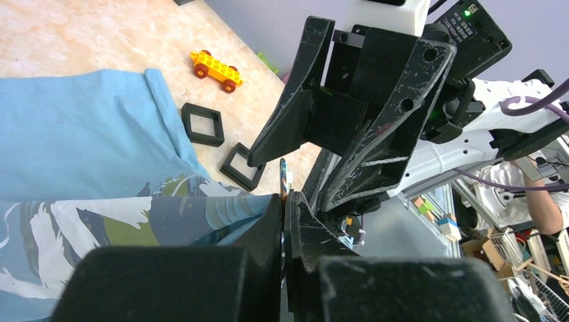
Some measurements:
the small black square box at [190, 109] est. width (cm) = 7
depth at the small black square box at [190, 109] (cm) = 52
